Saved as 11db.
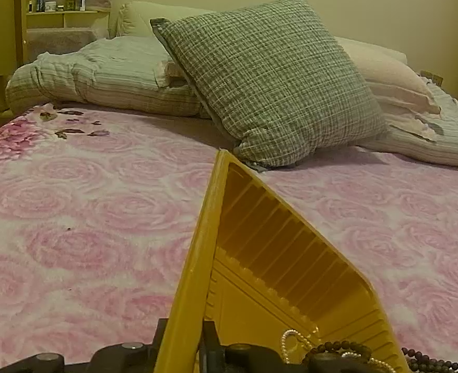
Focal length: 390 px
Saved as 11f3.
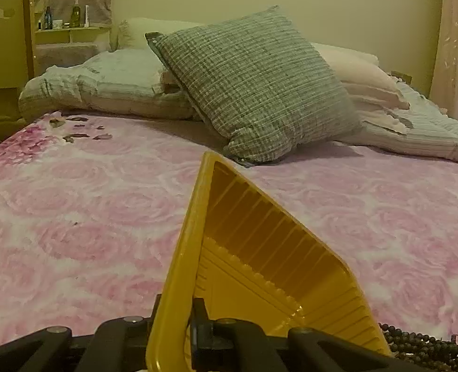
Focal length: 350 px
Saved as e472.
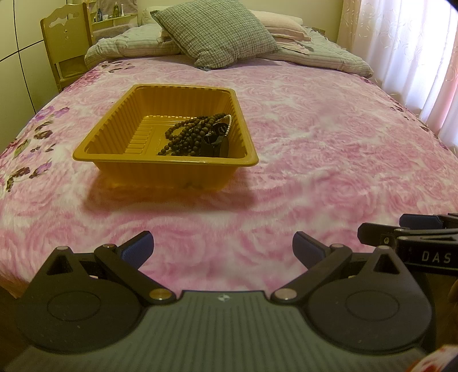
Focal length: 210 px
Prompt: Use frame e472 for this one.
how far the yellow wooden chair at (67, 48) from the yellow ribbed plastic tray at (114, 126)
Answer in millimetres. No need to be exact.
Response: 1299 millimeters

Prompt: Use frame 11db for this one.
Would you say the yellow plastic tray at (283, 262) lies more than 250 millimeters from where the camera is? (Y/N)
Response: Y

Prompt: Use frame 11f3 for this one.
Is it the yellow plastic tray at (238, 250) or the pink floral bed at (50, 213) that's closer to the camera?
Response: the yellow plastic tray

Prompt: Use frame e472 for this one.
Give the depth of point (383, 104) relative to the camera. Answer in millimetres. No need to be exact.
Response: 669 millimeters

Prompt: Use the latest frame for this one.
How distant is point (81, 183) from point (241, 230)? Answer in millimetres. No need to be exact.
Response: 231 millimeters

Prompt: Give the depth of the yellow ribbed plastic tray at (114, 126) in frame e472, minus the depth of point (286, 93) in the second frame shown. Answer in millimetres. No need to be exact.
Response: -454 millimeters

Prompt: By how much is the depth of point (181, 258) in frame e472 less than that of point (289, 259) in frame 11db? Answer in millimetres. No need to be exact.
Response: 158 millimeters

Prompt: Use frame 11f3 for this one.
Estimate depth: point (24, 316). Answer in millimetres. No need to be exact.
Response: 267 millimeters

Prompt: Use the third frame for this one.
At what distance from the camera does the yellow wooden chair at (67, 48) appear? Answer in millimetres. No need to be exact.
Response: 895 millimeters

